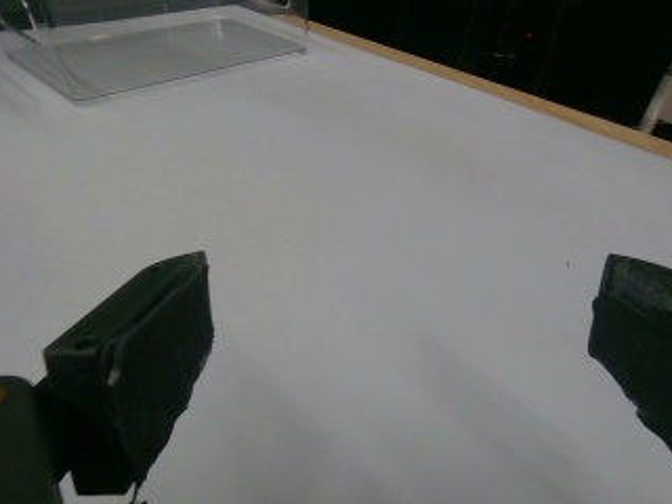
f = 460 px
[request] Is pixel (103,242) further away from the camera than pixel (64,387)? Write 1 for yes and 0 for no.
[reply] 1
